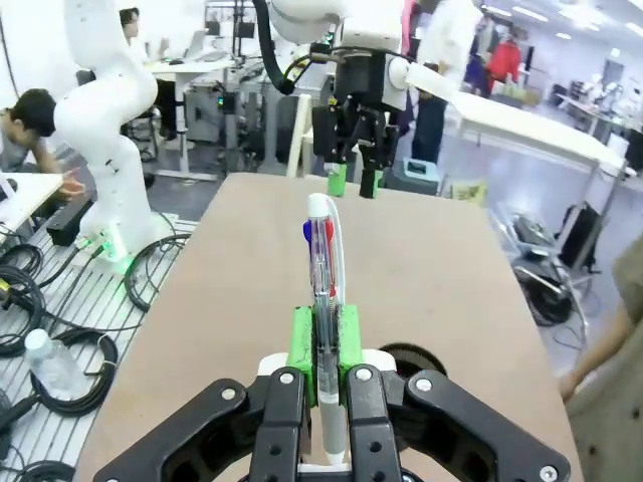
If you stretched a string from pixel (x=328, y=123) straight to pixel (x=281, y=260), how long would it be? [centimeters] Roughly 25.7 cm in a straight line.
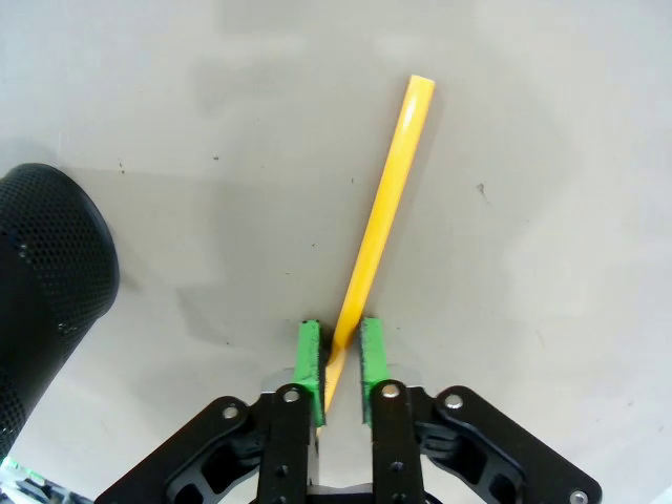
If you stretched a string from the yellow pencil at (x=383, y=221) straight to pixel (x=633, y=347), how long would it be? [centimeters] Roughly 16.0 cm in a straight line.
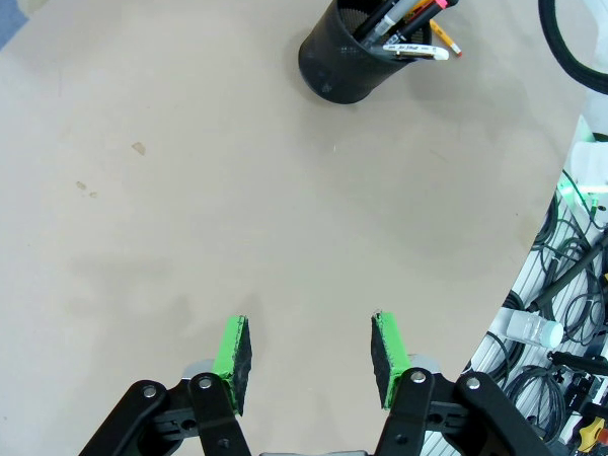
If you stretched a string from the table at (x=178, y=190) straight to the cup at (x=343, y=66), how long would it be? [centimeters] Roughly 16.4 cm in a straight line.
